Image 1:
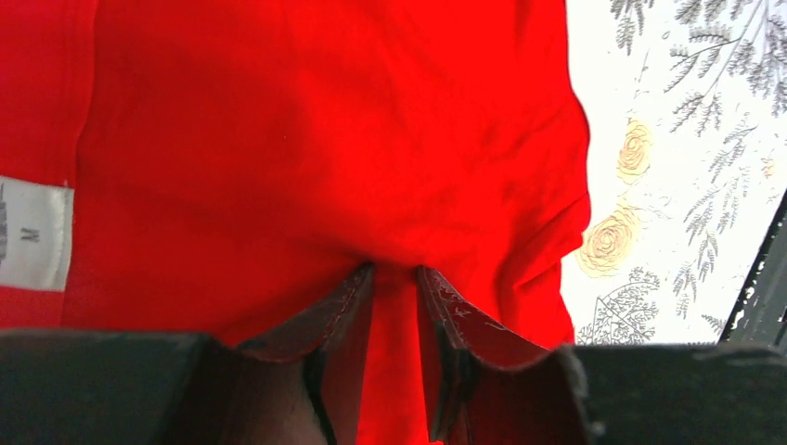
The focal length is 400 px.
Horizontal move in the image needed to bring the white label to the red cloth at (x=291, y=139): right.
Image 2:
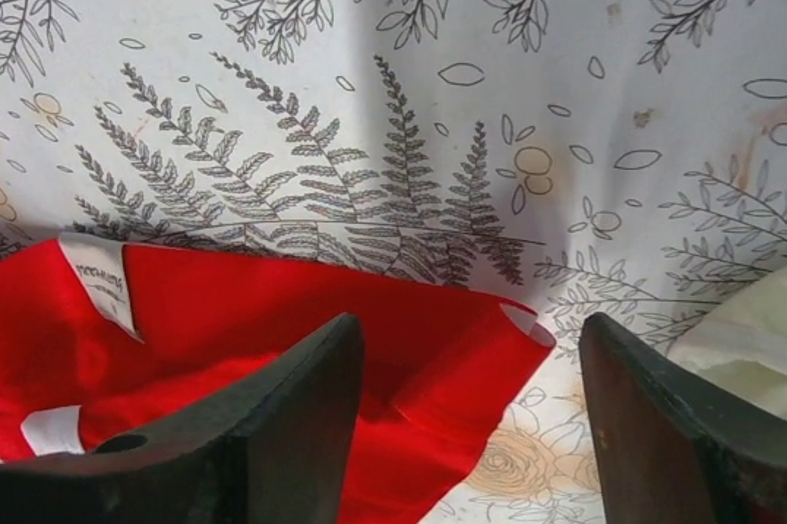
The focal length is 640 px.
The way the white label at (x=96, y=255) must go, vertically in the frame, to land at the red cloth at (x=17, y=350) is down.
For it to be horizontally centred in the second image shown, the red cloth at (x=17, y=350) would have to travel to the right.
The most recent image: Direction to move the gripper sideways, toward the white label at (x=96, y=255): left.
